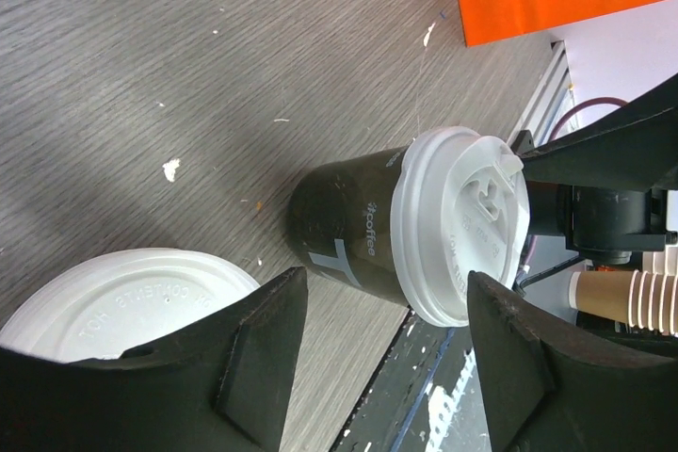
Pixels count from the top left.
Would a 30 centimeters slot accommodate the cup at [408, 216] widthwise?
Yes.
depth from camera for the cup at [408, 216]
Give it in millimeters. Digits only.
154
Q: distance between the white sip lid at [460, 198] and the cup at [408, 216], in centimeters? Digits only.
2.6
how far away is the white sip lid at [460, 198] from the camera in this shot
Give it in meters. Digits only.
0.165
